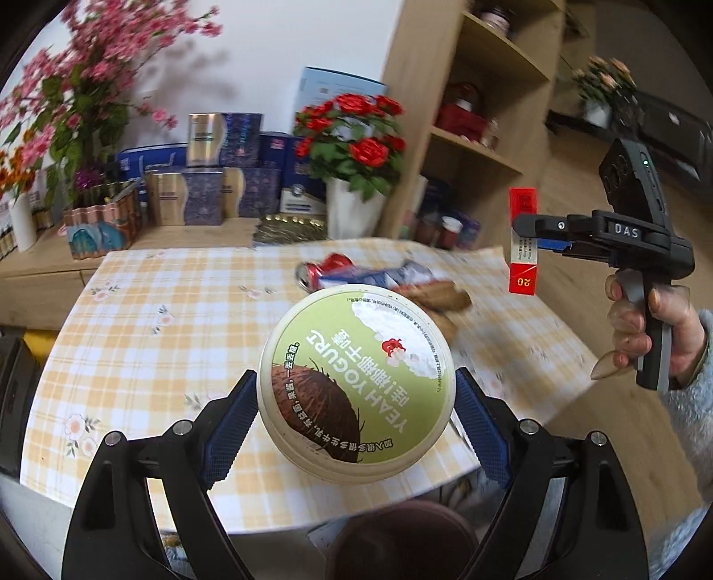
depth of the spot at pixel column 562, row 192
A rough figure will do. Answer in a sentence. Along the camera's viewing axis, the spot at pixel column 562, row 192 is 69 cm out.
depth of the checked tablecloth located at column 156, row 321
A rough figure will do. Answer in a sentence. Along the camera's viewing axis, the checked tablecloth located at column 156, row 321 is 35 cm out.
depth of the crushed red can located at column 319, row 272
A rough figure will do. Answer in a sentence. Along the camera's viewing axis, the crushed red can located at column 319, row 272 is 46 cm out.
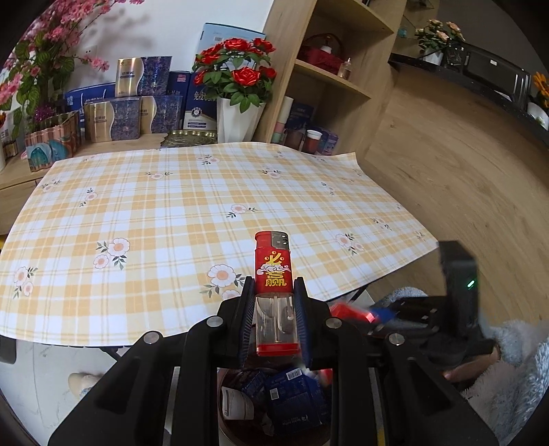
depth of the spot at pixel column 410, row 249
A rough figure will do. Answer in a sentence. Along the camera's viewing axis, the spot at pixel column 410, row 249 is 49 cm out.
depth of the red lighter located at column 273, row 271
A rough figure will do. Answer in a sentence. Along the camera's viewing axis, the red lighter located at column 273, row 271 is 12 cm out.
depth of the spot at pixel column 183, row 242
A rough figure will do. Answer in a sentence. Along the camera's viewing axis, the spot at pixel column 183, row 242 is 31 cm out.
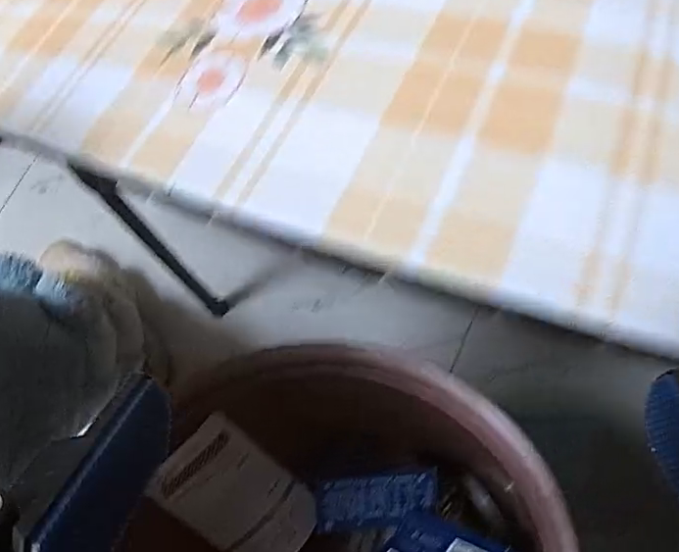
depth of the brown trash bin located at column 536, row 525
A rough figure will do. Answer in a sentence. Along the camera's viewing axis, the brown trash bin located at column 536, row 525 is 26 cm out.
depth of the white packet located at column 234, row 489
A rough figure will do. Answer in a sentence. Along the camera's viewing axis, the white packet located at column 234, row 489 is 35 cm out.
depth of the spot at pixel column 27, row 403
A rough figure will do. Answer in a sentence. Along the camera's viewing axis, the spot at pixel column 27, row 403 is 38 cm out.
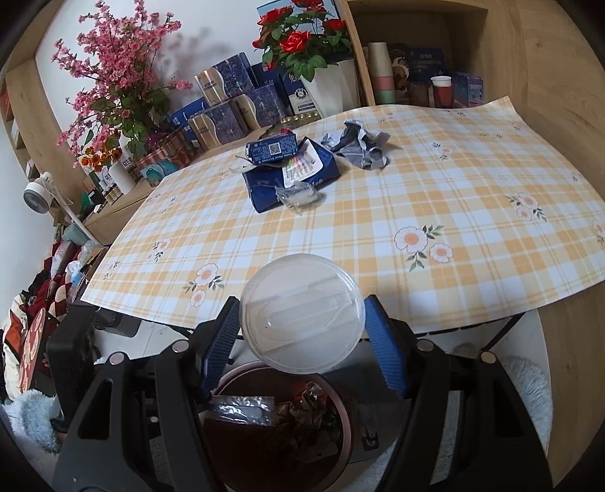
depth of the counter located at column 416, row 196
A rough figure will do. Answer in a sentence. Along the camera's viewing axis, the counter located at column 416, row 196 is 29 cm out.
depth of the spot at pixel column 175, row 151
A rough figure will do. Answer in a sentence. Along the camera's viewing axis, the spot at pixel column 175, row 151 is 78 cm out.
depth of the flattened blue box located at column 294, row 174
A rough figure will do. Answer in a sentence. Along the camera's viewing axis, the flattened blue box located at column 294, row 174 is 37 cm out.
